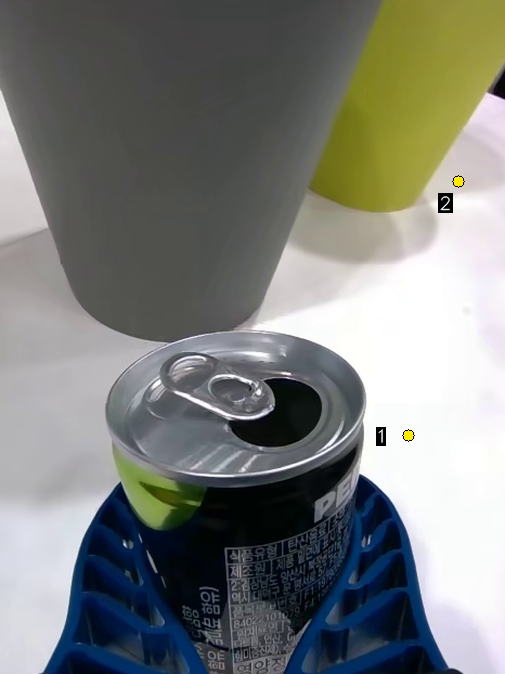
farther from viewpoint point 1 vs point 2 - Point 2.
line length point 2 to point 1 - 387 millimeters.
